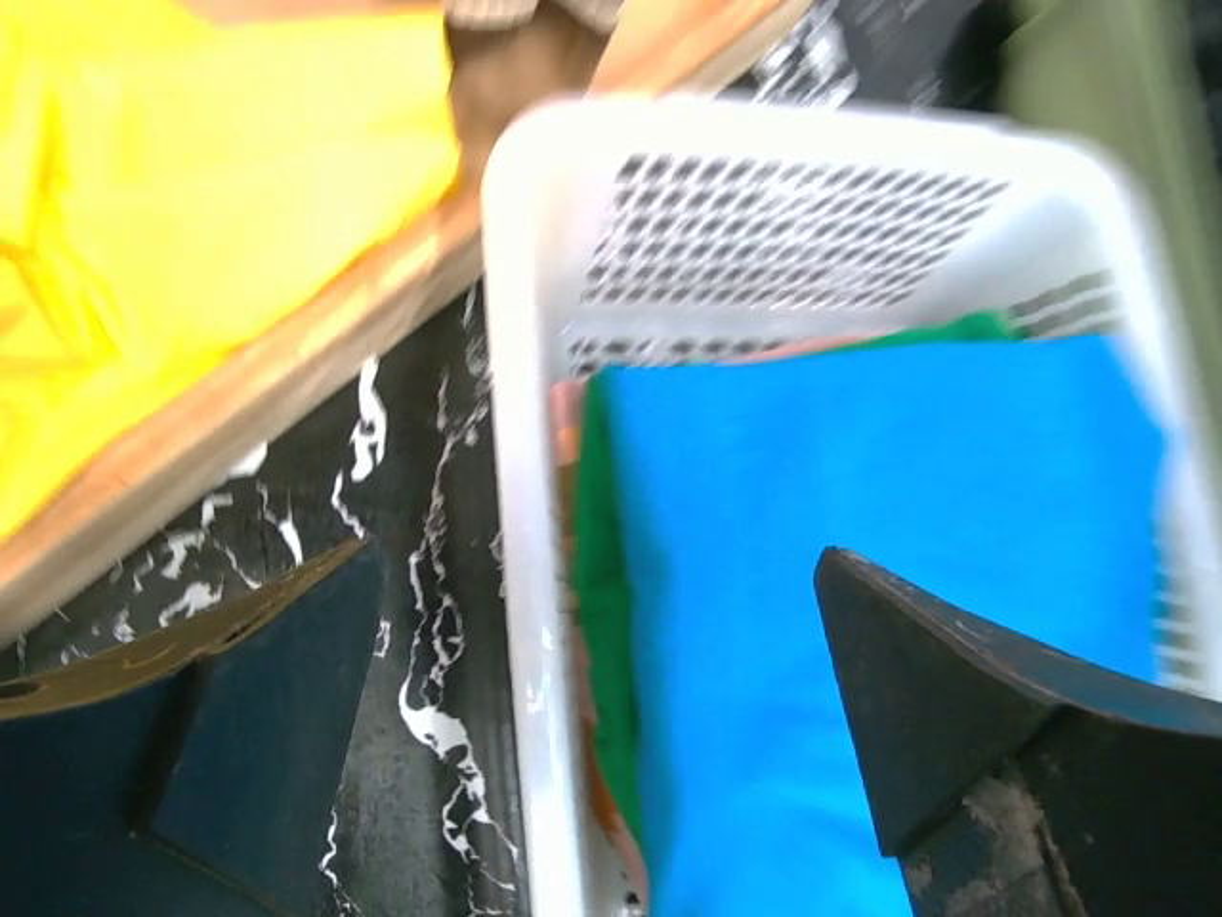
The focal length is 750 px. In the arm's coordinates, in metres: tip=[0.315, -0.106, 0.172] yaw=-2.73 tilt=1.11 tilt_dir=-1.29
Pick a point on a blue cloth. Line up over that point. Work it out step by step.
Blue cloth: pixel (986, 469)
Spot straight below the gripper: (548, 582)
Gap right in the image: about 0.157 m
Gap up in the image: about 0.046 m
Image right, in the arm's axes = (cos(yaw), sin(yaw)) = (cos(-2.73), sin(-2.73)) = (-0.916, -0.400)
Image up, in the arm's axes = (-sin(yaw), cos(yaw)) = (0.400, -0.916)
Move = gap right * image right + gap up * image up = 0.157 * (-0.916, -0.400) + 0.046 * (0.400, -0.916) = (-0.125, -0.105) m
Goal = tip + move = (0.315, -0.106) + (-0.125, -0.105) = (0.190, -0.211) m
Distance to move = sqrt((-0.125)^2 + (-0.105)^2) = 0.163 m
Already lined up (within 0.02 m)? 0.163 >= 0.02, so no
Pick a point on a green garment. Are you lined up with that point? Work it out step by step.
Green garment: pixel (600, 572)
Spot straight below the gripper: (548, 582)
Gap right in the image: about 0.026 m
Gap up in the image: about 0.008 m
Image right, in the arm's axes = (cos(yaw), sin(yaw)) = (cos(-2.73), sin(-2.73)) = (-0.916, -0.400)
Image up, in the arm's axes = (-sin(yaw), cos(yaw)) = (0.400, -0.916)
Move = gap right * image right + gap up * image up = 0.026 * (-0.916, -0.400) + 0.008 * (0.400, -0.916) = (-0.021, -0.018) m
Goal = tip + move = (0.315, -0.106) + (-0.021, -0.018) = (0.294, -0.124) m
Distance to move = sqrt((-0.021)^2 + (-0.018)^2) = 0.028 m
Lined up (within 0.02 m)? 0.028 >= 0.02, so no
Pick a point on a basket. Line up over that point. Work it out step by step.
Basket: pixel (673, 230)
Spot straight below the gripper: (548, 582)
Gap right in the image: about 0.056 m
Gap up in the image: about 0.148 m
Image right, in the arm's axes = (cos(yaw), sin(yaw)) = (cos(-2.73), sin(-2.73)) = (-0.916, -0.400)
Image up, in the arm's axes = (-sin(yaw), cos(yaw)) = (0.400, -0.916)
Move = gap right * image right + gap up * image up = 0.056 * (-0.916, -0.400) + 0.148 * (0.400, -0.916) = (0.008, -0.158) m
Goal = tip + move = (0.315, -0.106) + (0.008, -0.158) = (0.323, -0.264) m
Distance to move = sqrt(0.008^2 + (-0.158)^2) = 0.158 m
Already lined up (within 0.02 m)? 0.158 >= 0.02, so no
